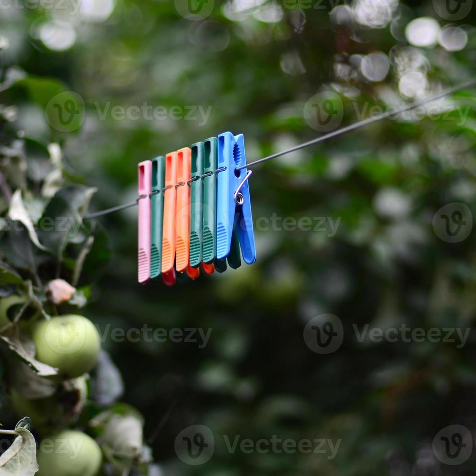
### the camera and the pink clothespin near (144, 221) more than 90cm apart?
No

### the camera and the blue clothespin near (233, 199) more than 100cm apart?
No

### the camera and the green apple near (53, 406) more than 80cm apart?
No

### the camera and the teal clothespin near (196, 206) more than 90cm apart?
No

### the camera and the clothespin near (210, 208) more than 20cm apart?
Yes

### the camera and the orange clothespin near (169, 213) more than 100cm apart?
No

